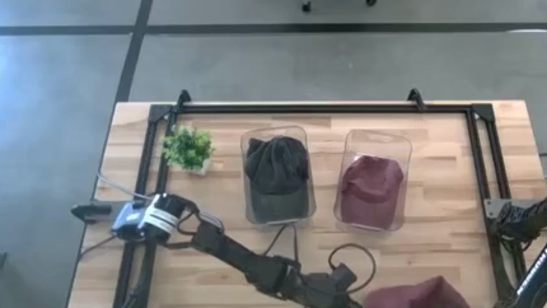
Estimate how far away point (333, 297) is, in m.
0.842
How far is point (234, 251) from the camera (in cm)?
74.8
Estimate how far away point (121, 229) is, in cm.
88.5
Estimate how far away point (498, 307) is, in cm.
67.2
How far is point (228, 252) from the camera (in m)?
0.737
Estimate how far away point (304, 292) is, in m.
0.748
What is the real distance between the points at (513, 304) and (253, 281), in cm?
45.9
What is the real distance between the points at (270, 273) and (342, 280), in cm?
15.4
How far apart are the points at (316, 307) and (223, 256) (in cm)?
23.6
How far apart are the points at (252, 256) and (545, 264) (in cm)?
49.9
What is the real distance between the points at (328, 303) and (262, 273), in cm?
15.7
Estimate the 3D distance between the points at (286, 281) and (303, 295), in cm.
5.7
